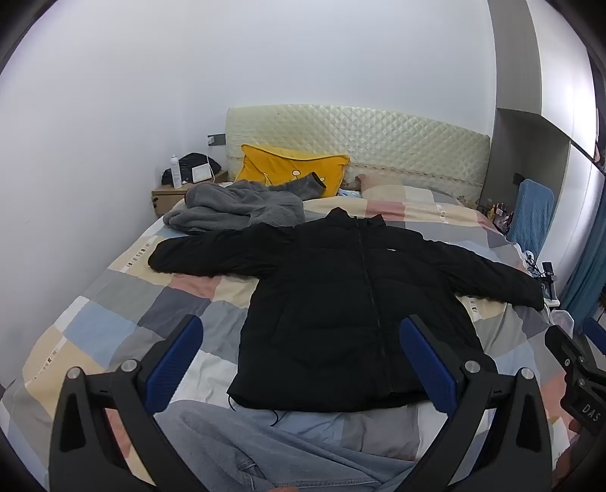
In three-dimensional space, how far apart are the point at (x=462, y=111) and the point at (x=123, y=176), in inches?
83.9 inches
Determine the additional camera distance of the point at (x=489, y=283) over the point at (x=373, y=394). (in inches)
9.6 inches
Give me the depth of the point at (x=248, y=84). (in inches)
47.8 inches
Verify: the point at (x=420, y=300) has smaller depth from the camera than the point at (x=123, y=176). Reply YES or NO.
YES
